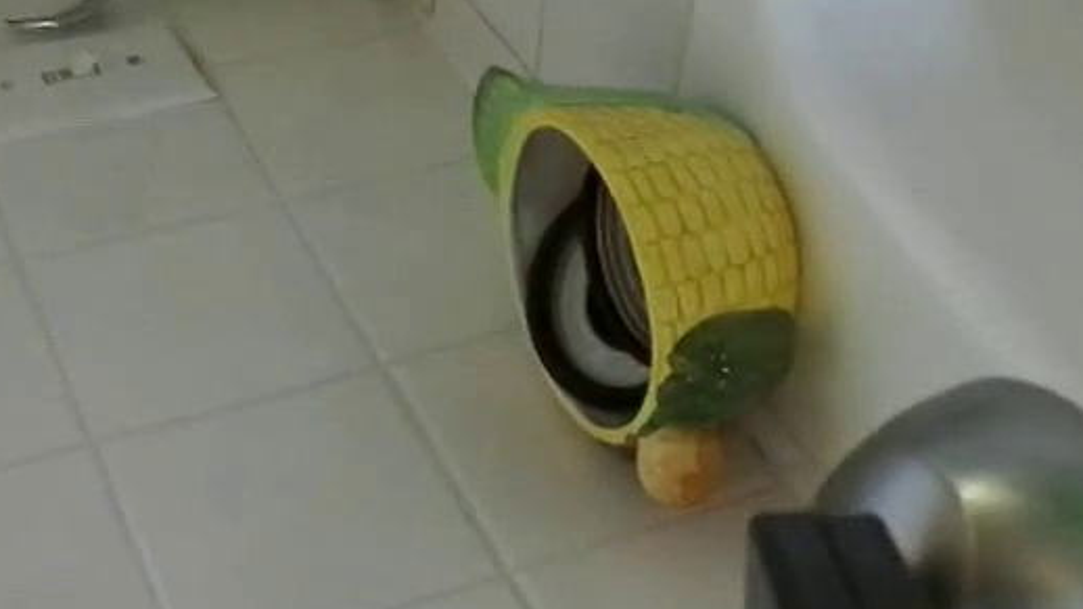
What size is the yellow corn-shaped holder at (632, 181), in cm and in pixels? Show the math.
Physical size ≈ 13.6 cm
Edge pixels: (608, 91), (717, 478)
Size in pixels = √((717 − 608)² + (478 − 91)²) = 402 px
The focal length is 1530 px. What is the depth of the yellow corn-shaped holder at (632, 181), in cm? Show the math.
Depth = focal length × physical size ÷ size in pixels = 1530 × 13.6 ÷ 402 = 51.8 cm
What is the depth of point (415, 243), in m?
0.642
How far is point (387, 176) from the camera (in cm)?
67.3
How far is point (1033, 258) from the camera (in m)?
0.475
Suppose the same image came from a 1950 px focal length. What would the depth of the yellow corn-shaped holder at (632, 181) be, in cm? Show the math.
Depth = focal length × physical size ÷ size in pixels = 1950 × 13.6 ÷ 402 = 66.0 cm
